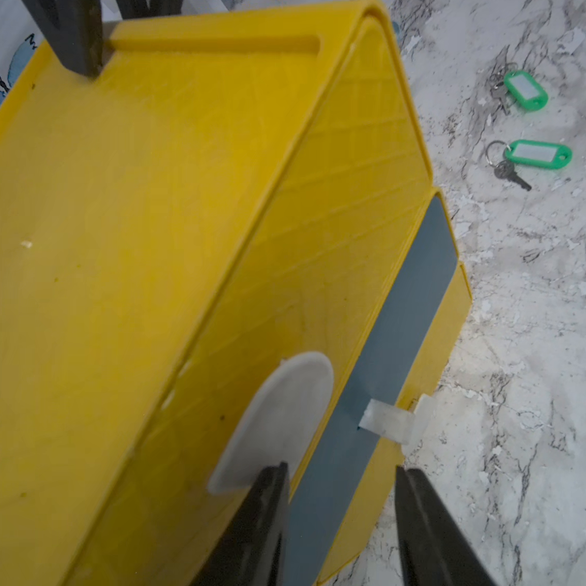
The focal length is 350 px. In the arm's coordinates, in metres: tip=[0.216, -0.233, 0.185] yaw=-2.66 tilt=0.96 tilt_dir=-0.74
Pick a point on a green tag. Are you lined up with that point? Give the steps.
Green tag: at (527, 152)
Going straight down, the gripper lands at: (449, 459)
Error right in the picture ≈ 0.089 m
Error up in the picture ≈ 0.211 m
Picture right, in the arm's axes = (cos(yaw), sin(yaw)) = (cos(-2.66), sin(-2.66)) = (-0.886, -0.463)
Picture up, in the arm's axes = (-sin(yaw), cos(yaw)) = (0.463, -0.886)
Move = error right · picture right + error up · picture up = 0.089 · (-0.886, -0.463) + 0.211 · (0.463, -0.886) = (0.019, -0.228) m
New position = tip + move = (0.216, -0.233) + (0.019, -0.228) = (0.235, -0.461) m
Length of the move = √(0.019² + (-0.228)²) = 0.229 m
Lined up (within 0.02 m)? 0.229 ≥ 0.02, so no
